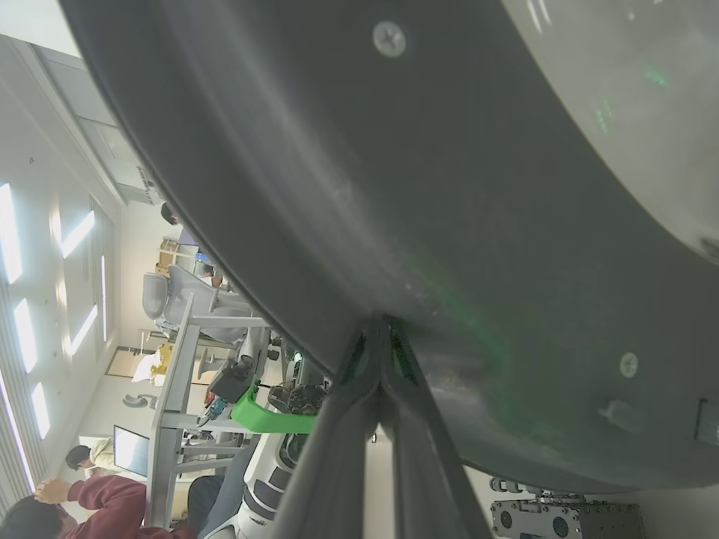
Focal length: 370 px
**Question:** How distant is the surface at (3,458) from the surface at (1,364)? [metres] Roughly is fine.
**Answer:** 0.93 metres.

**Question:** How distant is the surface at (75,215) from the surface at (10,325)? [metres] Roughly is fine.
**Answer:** 1.36 metres.

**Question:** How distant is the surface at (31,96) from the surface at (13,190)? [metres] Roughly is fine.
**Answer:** 0.81 metres.

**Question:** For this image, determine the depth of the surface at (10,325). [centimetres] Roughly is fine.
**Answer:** 325 centimetres.

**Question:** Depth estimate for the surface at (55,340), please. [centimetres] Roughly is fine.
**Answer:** 395 centimetres.

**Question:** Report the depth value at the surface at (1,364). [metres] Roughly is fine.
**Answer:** 3.16 metres.

